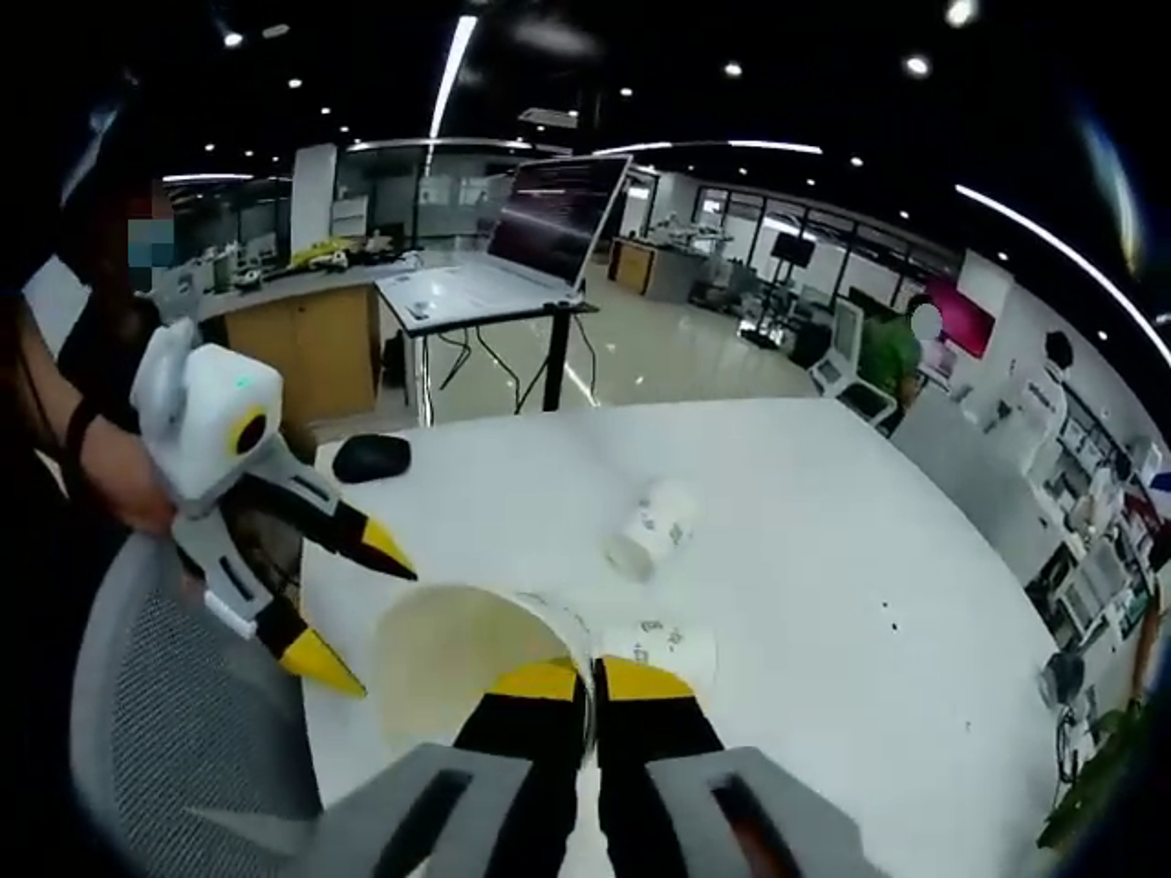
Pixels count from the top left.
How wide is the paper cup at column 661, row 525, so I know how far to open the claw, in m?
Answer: The physical width of the paper cup at column 661, row 525 comes out to 0.049 m.
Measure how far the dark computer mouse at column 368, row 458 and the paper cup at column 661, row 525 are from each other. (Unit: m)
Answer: Between the dark computer mouse at column 368, row 458 and the paper cup at column 661, row 525, the distance is 0.327 m.
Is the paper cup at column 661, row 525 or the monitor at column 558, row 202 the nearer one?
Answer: Of the paper cup at column 661, row 525 and the monitor at column 558, row 202, the one in front from the camera's view is the paper cup.
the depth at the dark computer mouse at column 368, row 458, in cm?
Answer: In camera coordinates, the dark computer mouse at column 368, row 458 has a depth of 39.0 cm.
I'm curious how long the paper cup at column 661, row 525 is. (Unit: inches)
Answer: The true length of the paper cup at column 661, row 525, not its pixel size, is 3.9 in.
